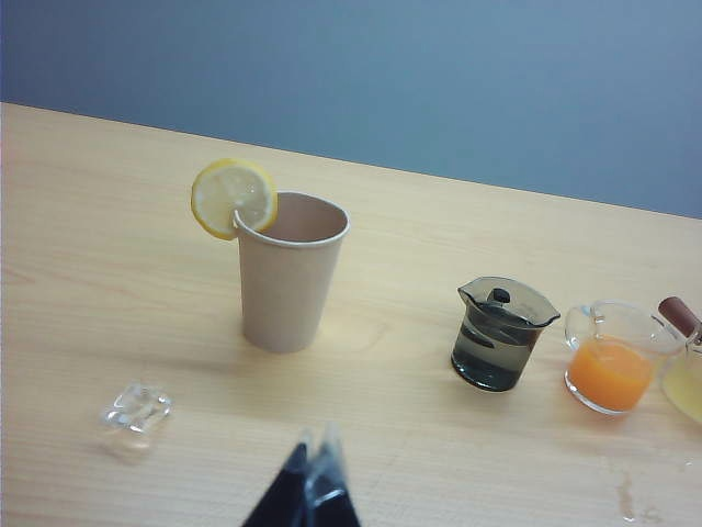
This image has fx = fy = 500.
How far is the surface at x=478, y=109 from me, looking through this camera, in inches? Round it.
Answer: 27 in
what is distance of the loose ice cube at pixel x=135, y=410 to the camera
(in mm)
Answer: 280 mm
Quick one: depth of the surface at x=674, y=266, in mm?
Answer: 583 mm
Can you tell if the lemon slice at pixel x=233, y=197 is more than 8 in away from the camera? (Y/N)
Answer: Y
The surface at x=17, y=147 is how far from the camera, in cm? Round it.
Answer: 55 cm
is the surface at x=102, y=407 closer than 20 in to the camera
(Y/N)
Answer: Y
